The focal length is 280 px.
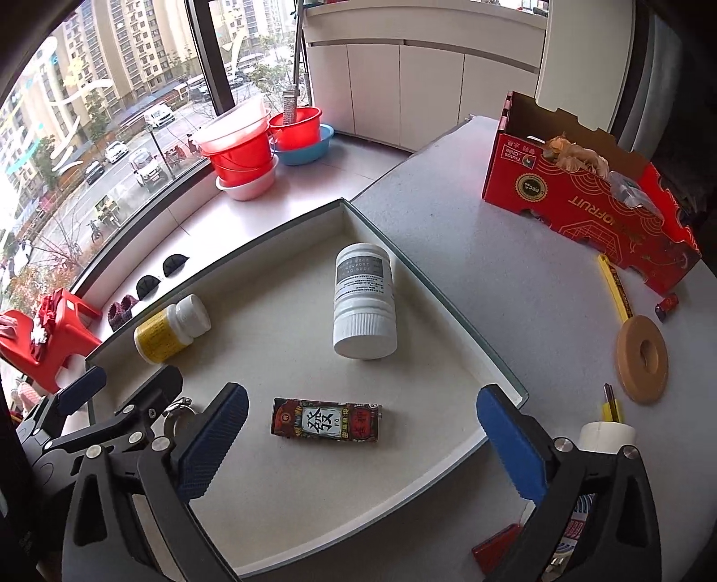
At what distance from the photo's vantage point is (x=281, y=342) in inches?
7.57

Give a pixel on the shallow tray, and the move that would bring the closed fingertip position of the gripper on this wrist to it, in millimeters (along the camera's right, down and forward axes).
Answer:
(450, 311), offset (54, -33, 37)

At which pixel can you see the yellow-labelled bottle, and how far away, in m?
(168, 329), 0.170 m

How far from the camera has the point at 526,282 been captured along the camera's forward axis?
8.40 inches

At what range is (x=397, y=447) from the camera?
0.502 feet

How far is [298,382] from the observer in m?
0.177

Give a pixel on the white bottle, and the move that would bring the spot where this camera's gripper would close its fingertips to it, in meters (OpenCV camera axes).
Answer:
(364, 300), offset (0.001, -0.040, 0.034)

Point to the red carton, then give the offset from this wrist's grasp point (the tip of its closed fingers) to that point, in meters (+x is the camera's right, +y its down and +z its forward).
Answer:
[583, 210], offset (0.226, -0.135, 0.074)

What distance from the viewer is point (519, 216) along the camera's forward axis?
0.844 feet

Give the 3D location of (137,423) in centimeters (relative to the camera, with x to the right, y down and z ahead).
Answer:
(-10.1, 5.3, 8.5)

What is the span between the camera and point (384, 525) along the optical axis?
13.0 cm

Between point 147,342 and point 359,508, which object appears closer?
point 359,508

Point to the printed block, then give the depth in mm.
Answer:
(326, 420), 152 mm

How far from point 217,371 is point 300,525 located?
0.406 feet

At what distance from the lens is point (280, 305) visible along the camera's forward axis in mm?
208

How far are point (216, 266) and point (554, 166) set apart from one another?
1.027 feet

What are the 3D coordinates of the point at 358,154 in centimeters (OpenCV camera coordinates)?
(-1.6, -80.5, 130.7)

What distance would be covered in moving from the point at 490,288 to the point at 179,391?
0.778ft

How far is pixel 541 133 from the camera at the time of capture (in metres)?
0.319

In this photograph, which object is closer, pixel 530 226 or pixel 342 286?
pixel 342 286

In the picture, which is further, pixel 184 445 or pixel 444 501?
pixel 444 501

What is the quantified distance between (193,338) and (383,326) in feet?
0.510
